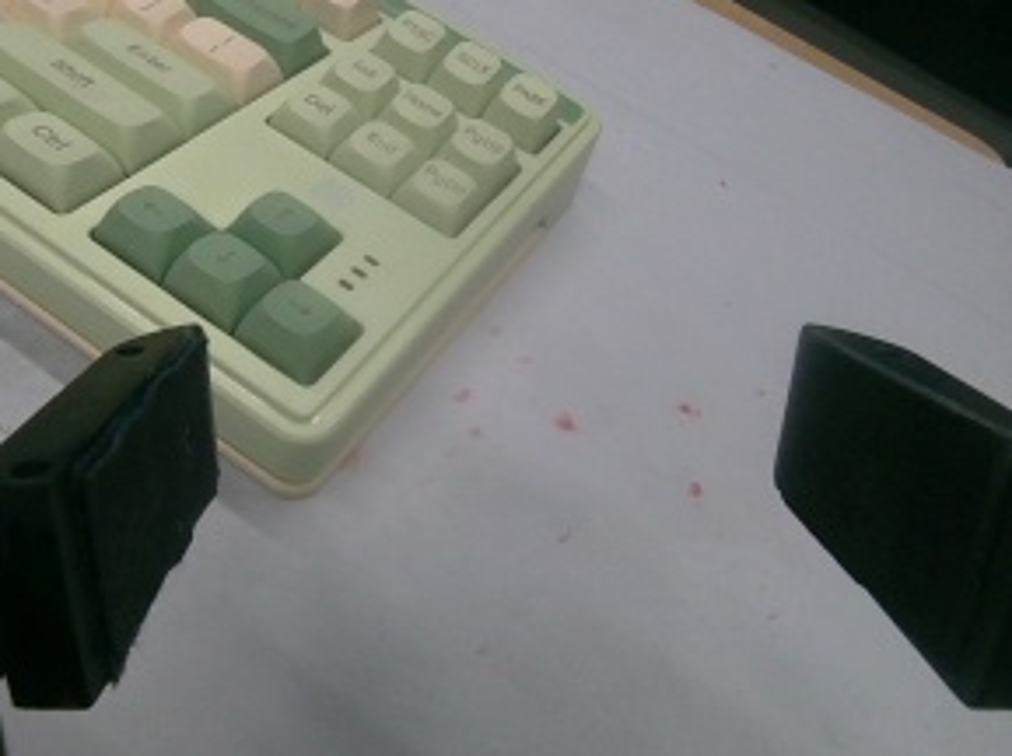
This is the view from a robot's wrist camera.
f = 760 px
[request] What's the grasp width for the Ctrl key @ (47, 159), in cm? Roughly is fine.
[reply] The Ctrl key @ (47, 159): about 2 centimetres.
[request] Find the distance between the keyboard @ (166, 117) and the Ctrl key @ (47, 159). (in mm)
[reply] My estimate is 30 millimetres.
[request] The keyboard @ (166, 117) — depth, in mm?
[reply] Its depth is about 177 millimetres.
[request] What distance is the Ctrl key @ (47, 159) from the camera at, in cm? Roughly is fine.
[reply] The camera is 16 centimetres from the Ctrl key @ (47, 159).
